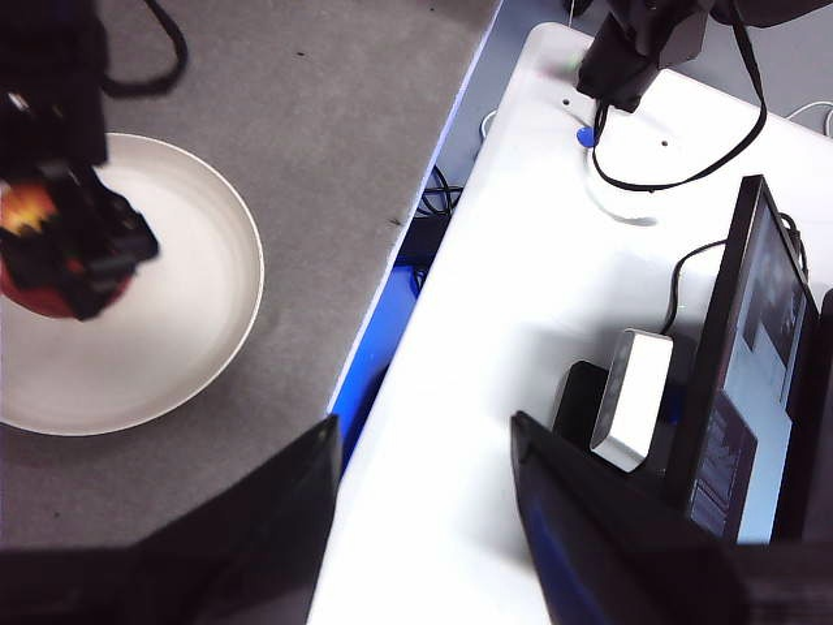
fingertips → the plate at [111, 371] = 309 millimetres
